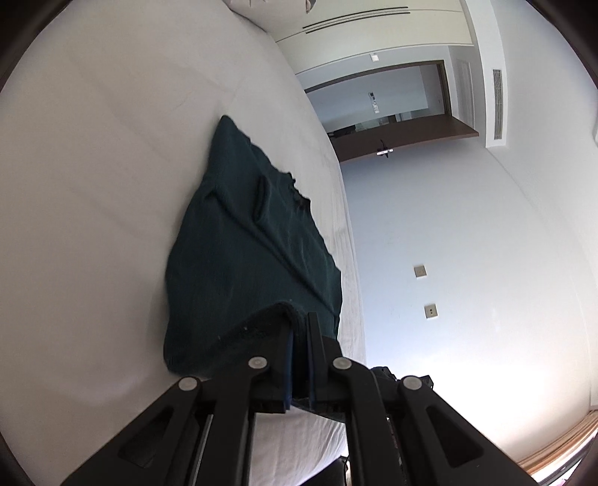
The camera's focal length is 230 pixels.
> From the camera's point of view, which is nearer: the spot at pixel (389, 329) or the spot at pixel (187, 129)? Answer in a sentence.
Out of the spot at pixel (389, 329) and the spot at pixel (187, 129), closest to the camera is the spot at pixel (187, 129).
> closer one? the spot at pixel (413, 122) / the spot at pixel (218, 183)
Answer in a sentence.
Of the spot at pixel (413, 122) and the spot at pixel (218, 183), the camera is closer to the spot at pixel (218, 183).
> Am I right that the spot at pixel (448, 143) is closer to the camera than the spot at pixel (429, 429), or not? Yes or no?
No.
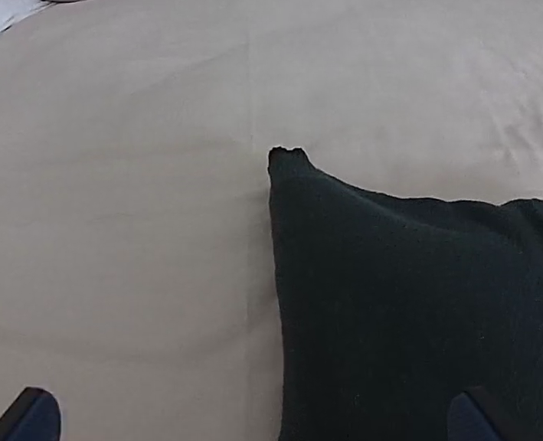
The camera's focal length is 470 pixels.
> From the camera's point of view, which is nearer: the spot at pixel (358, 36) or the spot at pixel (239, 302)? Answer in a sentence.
Out of the spot at pixel (358, 36) and the spot at pixel (239, 302), closest to the camera is the spot at pixel (239, 302).
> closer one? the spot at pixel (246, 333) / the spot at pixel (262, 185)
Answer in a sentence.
Of the spot at pixel (246, 333) and the spot at pixel (262, 185), the camera is closer to the spot at pixel (246, 333).
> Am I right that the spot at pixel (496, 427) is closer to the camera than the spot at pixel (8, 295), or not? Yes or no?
Yes.
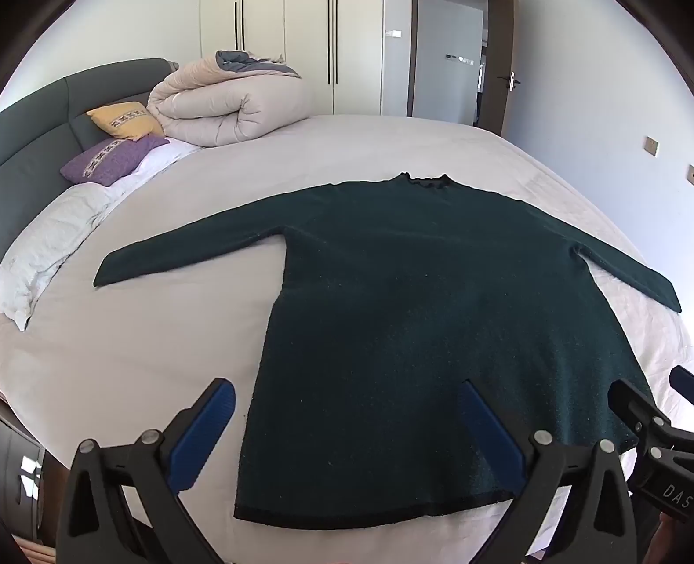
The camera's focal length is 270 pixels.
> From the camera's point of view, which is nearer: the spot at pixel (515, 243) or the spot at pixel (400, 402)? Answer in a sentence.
Out of the spot at pixel (515, 243) and the spot at pixel (400, 402), closest to the camera is the spot at pixel (400, 402).
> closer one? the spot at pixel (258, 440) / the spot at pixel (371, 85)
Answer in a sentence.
Of the spot at pixel (258, 440) and the spot at pixel (371, 85), the camera is closer to the spot at pixel (258, 440).
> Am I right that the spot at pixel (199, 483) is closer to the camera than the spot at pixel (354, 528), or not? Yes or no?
No.
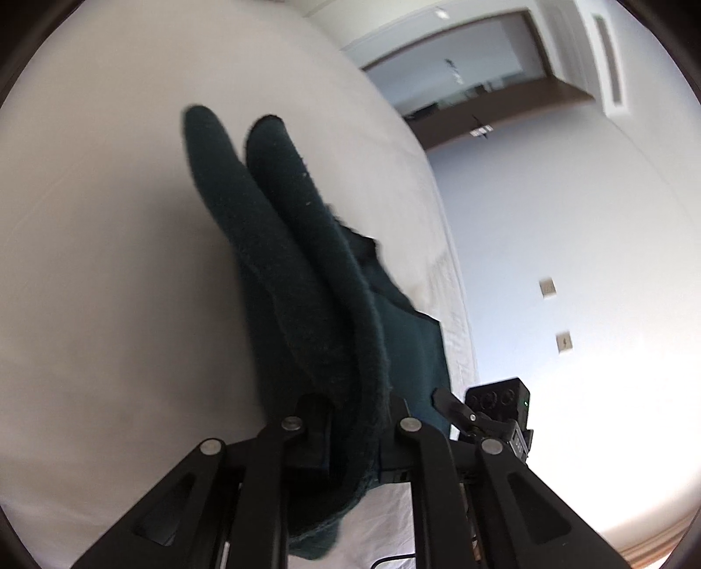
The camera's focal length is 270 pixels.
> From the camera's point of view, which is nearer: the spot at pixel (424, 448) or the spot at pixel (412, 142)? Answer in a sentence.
Out of the spot at pixel (424, 448) and the spot at pixel (412, 142), closest to the camera is the spot at pixel (424, 448).
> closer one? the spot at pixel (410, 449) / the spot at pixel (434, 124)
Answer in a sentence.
Of the spot at pixel (410, 449) and the spot at pixel (434, 124), the camera is closer to the spot at pixel (410, 449).
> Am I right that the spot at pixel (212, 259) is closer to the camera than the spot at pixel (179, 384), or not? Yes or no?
No.
